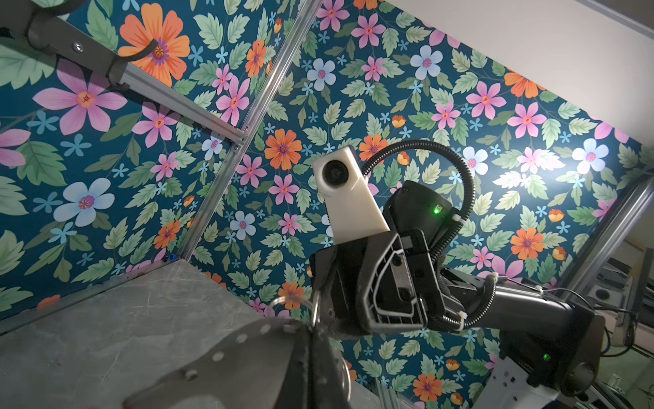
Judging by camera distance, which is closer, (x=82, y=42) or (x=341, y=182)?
(x=341, y=182)

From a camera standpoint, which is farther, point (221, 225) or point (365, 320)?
point (221, 225)

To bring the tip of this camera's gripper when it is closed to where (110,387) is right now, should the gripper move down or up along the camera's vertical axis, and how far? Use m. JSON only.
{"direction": "down", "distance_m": 0.203}

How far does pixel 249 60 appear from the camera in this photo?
1.867 ft

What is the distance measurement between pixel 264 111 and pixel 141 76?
0.41m

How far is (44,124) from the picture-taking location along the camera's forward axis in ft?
0.94

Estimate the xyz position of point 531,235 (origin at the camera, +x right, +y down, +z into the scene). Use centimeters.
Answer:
(62.5, 7.5, 65.2)

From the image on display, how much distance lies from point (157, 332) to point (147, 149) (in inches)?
13.41

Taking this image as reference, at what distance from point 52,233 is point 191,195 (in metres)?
0.31

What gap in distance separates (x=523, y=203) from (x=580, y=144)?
20.4 centimetres

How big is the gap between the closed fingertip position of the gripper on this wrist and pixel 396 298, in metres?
0.09

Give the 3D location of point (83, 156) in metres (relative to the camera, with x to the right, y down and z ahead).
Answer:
(-0.350, -0.072, 0.347)

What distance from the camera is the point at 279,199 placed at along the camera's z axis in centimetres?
72.9

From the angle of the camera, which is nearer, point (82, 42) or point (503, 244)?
point (82, 42)

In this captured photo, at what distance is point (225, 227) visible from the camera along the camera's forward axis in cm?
75.3

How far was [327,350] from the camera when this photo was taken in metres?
0.08

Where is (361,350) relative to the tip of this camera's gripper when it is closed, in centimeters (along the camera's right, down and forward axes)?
(15.4, 38.0, 63.8)

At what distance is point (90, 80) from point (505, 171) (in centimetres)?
91.8

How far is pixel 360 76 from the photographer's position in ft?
2.24

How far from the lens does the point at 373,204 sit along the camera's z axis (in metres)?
0.20

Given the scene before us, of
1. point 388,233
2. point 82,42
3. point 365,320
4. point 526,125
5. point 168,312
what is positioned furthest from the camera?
point 526,125

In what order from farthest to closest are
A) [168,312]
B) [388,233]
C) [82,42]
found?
[168,312]
[82,42]
[388,233]

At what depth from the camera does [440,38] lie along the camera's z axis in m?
0.65

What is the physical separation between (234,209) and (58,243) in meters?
0.41

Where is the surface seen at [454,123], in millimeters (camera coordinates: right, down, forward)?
(409, -226, 659)

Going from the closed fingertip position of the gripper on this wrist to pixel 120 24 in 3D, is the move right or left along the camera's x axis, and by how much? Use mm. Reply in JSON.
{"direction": "left", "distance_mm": 253}

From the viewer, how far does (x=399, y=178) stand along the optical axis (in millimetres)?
684
